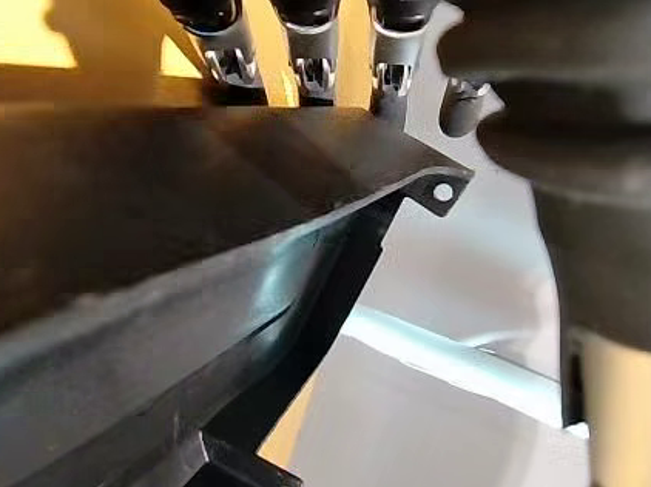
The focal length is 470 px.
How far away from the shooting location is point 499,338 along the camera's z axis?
677mm

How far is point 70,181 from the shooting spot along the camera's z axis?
67mm

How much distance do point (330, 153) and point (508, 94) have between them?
0.06 metres

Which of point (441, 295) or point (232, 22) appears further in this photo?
point (441, 295)

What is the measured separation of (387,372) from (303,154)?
2.246ft

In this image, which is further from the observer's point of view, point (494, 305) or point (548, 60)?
point (494, 305)

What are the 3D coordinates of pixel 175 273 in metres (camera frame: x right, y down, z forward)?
(-0.018, 0.004, 0.059)

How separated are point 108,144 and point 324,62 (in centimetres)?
8.3

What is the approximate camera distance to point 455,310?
0.69 meters

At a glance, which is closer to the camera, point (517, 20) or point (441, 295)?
point (517, 20)

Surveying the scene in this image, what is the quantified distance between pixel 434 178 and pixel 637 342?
8.4 centimetres

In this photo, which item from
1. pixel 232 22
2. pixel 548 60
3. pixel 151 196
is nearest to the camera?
pixel 548 60

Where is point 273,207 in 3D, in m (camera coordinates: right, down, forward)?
(-0.008, -0.006, 0.080)

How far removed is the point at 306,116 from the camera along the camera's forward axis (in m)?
0.12

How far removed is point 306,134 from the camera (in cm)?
11.2

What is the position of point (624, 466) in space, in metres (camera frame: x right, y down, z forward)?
(0.043, 0.032, 0.064)

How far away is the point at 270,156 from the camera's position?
0.10 metres

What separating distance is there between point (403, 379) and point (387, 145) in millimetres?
655

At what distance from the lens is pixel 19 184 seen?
0.06 meters

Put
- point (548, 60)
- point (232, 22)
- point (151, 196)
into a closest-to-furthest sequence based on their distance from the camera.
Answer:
1. point (548, 60)
2. point (151, 196)
3. point (232, 22)

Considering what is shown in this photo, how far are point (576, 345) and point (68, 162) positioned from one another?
7.9cm

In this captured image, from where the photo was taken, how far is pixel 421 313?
2.322ft

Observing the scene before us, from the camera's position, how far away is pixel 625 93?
0.05m
